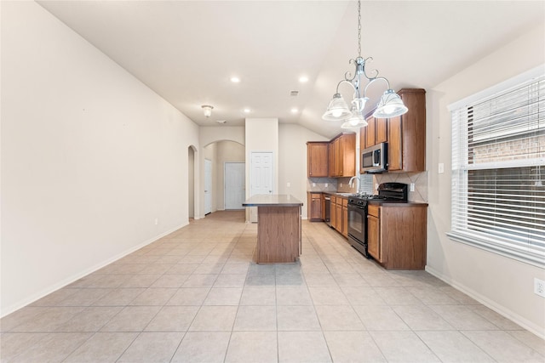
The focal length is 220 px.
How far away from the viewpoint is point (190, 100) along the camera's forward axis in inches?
193

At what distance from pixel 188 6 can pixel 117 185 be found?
105 inches

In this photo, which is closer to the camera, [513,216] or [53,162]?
[513,216]

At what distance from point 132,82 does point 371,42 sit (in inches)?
146

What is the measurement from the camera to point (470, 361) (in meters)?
1.47

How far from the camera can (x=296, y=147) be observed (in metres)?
7.03

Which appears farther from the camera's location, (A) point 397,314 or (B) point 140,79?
(B) point 140,79

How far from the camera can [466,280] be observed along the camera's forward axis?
93.5 inches

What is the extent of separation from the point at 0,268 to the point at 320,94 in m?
4.81

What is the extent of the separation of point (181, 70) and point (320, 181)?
481 centimetres

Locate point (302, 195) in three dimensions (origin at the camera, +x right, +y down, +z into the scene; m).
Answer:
(0.95, 0.45, 7.02)

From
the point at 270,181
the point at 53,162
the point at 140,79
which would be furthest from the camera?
the point at 270,181

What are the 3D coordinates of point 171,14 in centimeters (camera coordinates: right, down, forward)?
(-108, -179, 240)

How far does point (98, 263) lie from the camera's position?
304 centimetres

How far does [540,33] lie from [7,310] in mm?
5019

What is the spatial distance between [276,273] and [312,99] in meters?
3.64

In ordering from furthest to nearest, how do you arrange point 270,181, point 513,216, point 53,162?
point 270,181
point 53,162
point 513,216

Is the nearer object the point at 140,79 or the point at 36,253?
the point at 36,253

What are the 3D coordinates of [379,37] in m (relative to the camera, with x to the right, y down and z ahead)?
(1.17, -1.58, 2.46)

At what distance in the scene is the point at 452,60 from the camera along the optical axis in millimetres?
2326

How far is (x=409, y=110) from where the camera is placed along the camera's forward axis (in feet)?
9.61

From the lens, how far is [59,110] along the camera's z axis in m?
2.52

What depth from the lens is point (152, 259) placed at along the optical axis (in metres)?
3.41
